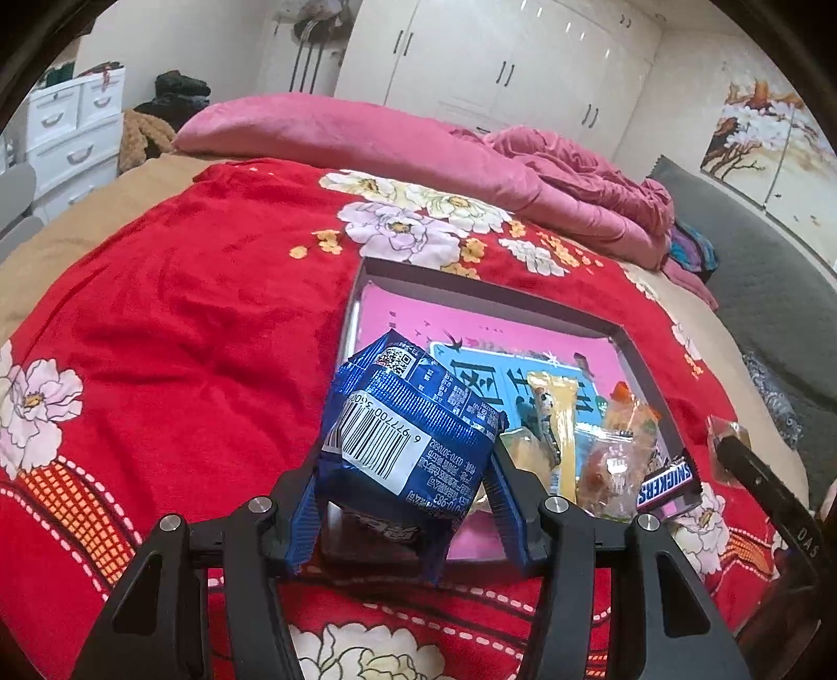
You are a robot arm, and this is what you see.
Ignore everything else; how wide is the blue packet? (Unit: centimetres) Tell me briefly.
The blue packet: about 5.8cm.
